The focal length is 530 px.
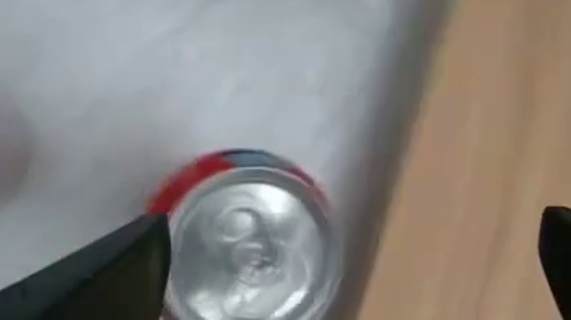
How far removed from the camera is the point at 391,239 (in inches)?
10.21

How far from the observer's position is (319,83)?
29.7 centimetres

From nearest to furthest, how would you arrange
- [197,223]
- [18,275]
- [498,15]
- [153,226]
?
[153,226]
[197,223]
[18,275]
[498,15]

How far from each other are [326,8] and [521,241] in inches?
6.55

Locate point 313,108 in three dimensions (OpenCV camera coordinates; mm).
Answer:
(15, -29, 295)

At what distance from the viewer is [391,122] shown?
1.014ft

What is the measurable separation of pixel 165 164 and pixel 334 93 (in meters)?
0.101

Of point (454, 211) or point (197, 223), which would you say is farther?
point (454, 211)

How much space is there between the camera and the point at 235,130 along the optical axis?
0.924 feet

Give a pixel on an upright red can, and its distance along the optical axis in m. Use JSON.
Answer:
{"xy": [249, 252], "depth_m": 0.159}

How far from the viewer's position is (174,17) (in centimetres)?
27.4

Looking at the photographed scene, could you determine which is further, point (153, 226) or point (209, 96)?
point (209, 96)

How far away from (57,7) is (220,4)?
0.079 metres

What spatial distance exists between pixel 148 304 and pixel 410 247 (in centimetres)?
18.7

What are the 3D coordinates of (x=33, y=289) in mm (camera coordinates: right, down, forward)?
(-34, 17, 72)

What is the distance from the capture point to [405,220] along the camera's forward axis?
26.2 centimetres

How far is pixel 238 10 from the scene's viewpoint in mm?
284

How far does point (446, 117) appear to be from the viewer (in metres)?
0.271
